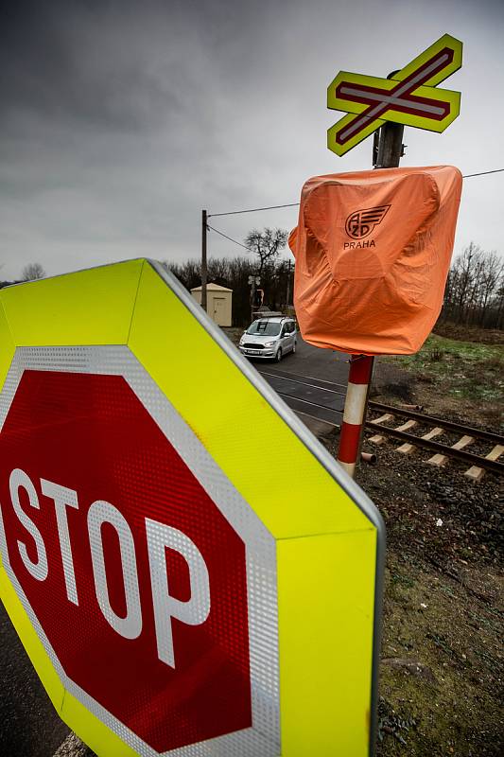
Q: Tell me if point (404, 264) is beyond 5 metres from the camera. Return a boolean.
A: False
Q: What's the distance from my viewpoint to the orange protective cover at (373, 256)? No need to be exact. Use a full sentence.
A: Relative to the camera, the orange protective cover at (373, 256) sits at a depth of 2.1 metres.
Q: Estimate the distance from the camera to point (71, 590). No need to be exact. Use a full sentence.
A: Seen from the camera, point (71, 590) lies at a depth of 1.2 metres.
